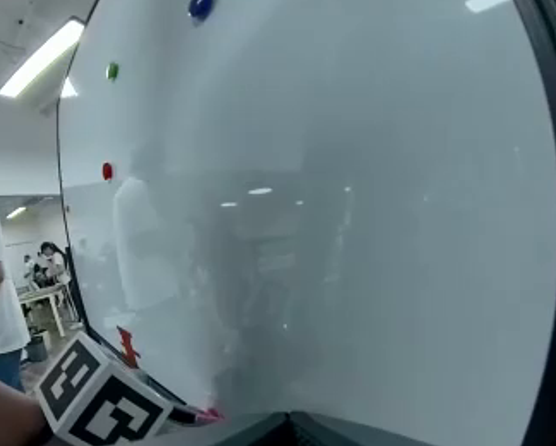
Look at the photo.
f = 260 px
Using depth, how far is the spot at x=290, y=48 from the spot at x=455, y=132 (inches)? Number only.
4.7

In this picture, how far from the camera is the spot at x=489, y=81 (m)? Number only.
0.099

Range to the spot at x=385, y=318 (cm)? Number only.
13.9

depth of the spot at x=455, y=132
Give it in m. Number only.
0.112

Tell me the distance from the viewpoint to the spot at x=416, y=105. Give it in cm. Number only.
12.3

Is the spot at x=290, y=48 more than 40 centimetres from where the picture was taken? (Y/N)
N.

